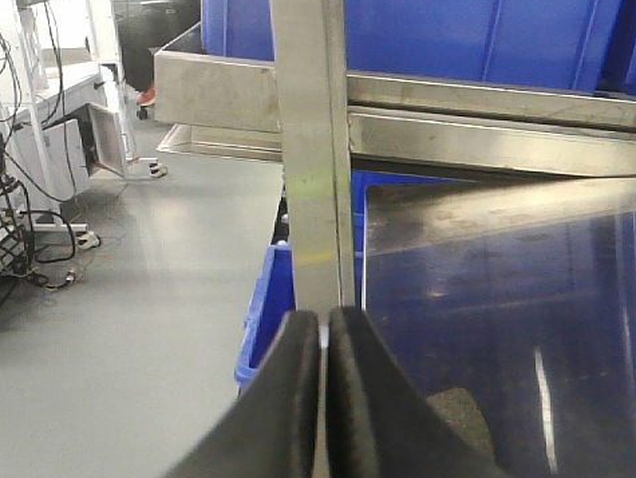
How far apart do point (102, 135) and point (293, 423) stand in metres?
2.74

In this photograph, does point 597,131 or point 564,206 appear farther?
point 597,131

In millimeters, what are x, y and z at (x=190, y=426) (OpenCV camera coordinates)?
(-278, 408, 1486)

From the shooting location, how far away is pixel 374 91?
65.1 cm

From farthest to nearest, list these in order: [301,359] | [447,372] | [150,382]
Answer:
1. [150,382]
2. [447,372]
3. [301,359]

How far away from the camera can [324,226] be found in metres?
0.65

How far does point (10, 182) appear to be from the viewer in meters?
1.95

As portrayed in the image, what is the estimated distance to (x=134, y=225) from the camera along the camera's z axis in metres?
2.41

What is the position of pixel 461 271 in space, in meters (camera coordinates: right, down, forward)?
(0.106, 0.024, 0.491)

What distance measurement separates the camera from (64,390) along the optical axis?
5.280 ft

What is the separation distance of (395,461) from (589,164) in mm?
617

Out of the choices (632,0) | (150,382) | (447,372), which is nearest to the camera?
(447,372)

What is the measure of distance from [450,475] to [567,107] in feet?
2.09

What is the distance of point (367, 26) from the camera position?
2.331ft

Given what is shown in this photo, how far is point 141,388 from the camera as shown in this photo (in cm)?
159.9

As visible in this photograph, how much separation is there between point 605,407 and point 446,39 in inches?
18.67

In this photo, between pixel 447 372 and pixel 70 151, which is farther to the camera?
pixel 70 151

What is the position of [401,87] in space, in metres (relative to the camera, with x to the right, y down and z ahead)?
(0.083, -0.151, 0.646)

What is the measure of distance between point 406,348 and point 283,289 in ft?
2.25

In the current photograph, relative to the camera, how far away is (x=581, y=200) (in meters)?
0.59

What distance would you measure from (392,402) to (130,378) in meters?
1.65

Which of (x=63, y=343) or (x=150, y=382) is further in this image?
(x=63, y=343)

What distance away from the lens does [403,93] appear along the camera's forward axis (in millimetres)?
649
